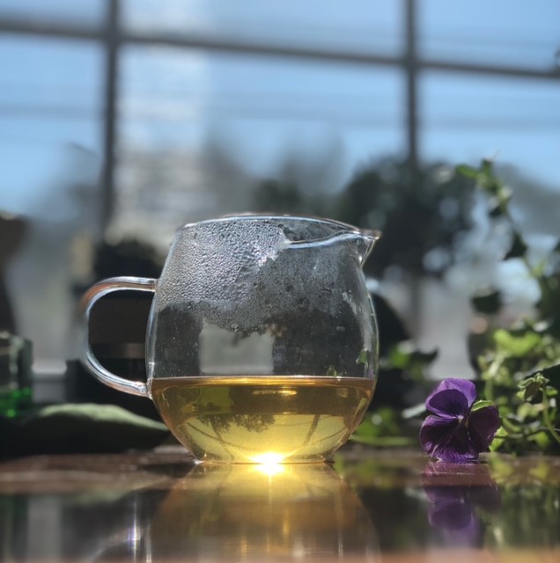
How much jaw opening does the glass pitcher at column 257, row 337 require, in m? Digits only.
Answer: 0.103
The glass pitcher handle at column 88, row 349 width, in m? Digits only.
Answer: 0.031
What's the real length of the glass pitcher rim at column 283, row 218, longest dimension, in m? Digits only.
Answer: 0.076
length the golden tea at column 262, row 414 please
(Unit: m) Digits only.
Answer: 0.073
